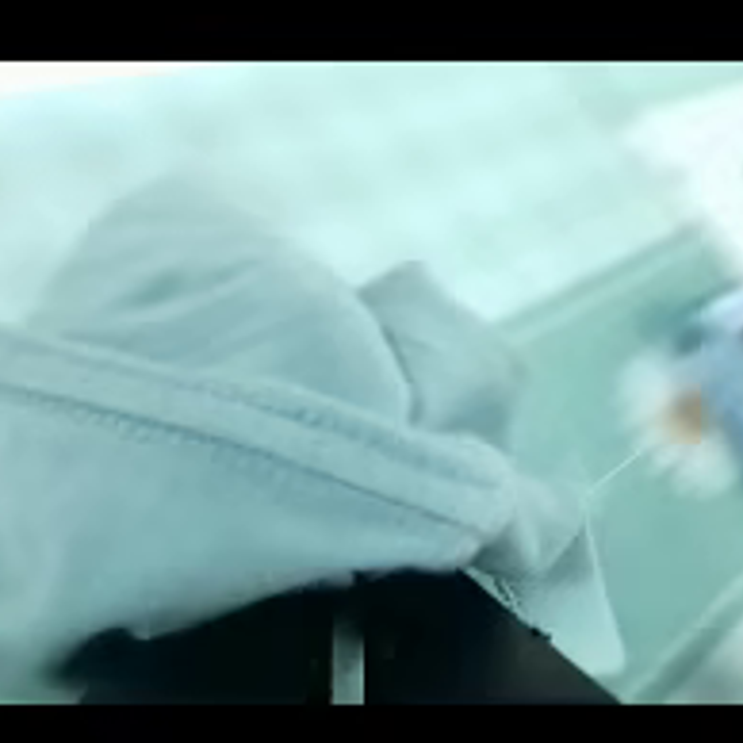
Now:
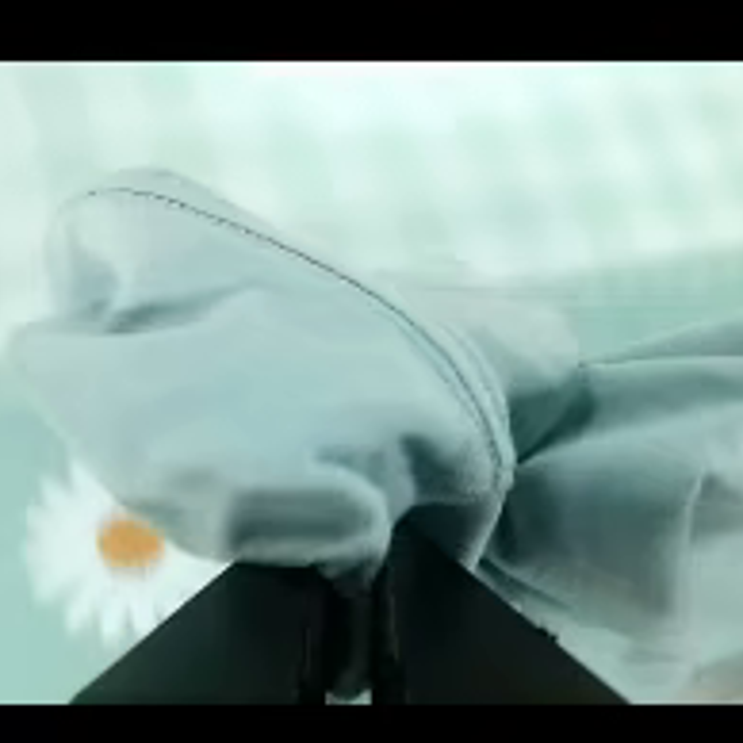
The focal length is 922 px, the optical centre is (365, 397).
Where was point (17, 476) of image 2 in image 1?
out of view
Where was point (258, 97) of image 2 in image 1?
out of view
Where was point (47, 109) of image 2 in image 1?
out of view
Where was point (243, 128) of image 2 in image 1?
out of view
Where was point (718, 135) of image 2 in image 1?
[464, 157]
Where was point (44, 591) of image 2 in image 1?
out of view
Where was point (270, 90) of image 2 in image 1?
out of view
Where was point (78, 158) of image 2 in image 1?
out of view
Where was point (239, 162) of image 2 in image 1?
out of view
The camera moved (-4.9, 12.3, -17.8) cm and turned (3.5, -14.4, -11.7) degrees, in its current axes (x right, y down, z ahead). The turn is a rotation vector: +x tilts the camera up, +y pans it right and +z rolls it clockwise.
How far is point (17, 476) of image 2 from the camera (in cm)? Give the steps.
Same point in image 1: out of view, so can't triangulate
Depth by eye ≈ 52.5 cm
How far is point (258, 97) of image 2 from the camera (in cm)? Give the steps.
Same point in image 1: out of view, so can't triangulate
Depth by eye ≈ 66.5 cm
